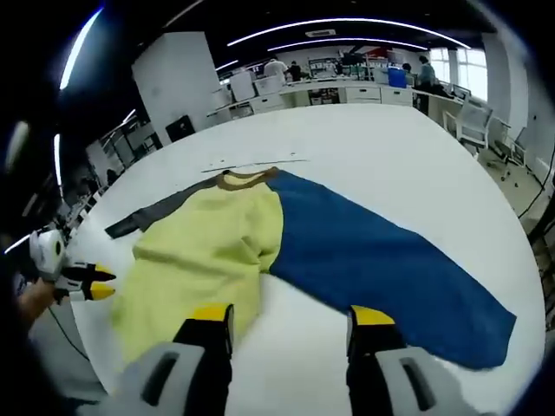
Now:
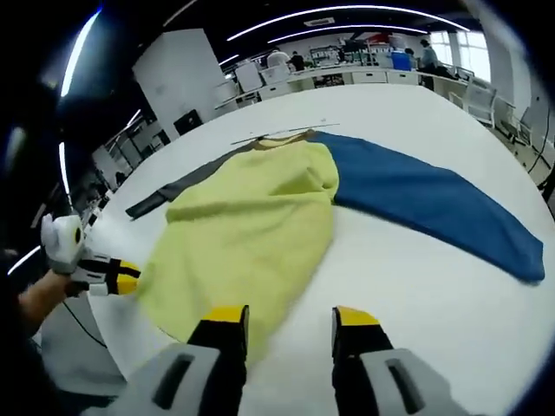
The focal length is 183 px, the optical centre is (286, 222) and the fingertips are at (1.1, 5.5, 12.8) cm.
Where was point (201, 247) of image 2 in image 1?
[158, 293]
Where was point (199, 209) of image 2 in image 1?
[157, 254]
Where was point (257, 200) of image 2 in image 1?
[200, 262]
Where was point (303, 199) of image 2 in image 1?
[234, 272]
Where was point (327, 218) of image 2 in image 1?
[254, 295]
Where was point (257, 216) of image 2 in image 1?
[200, 277]
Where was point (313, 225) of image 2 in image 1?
[240, 300]
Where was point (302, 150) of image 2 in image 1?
[255, 200]
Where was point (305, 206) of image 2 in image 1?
[235, 281]
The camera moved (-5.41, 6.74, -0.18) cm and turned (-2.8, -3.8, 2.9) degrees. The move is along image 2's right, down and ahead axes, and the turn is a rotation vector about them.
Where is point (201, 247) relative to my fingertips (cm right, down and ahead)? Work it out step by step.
In image 1: (158, 293)
Lens distortion: too large to triangulate
Estimated depth ~ 21.6 cm
Right of the camera ~ -10.9 cm
Down from the camera ~ 3.2 cm
From the fingertips = (right, down, depth) - fingertips = (-10.9, 3.2, 21.6) - (1.1, 5.5, 12.8) = (-12.0, -2.3, 8.8) cm
Between the fingers? no
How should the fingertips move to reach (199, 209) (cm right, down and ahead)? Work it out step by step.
In image 1: (157, 254)
Lens distortion: too large to triangulate
Estimated depth ~ 24.5 cm
Right of the camera ~ -12.8 cm
Down from the camera ~ -1.9 cm
From the fingertips = (right, down, depth) - fingertips = (-12.8, -1.9, 24.5) - (1.1, 5.5, 12.8) = (-13.9, -7.4, 11.7) cm
Between the fingers? no
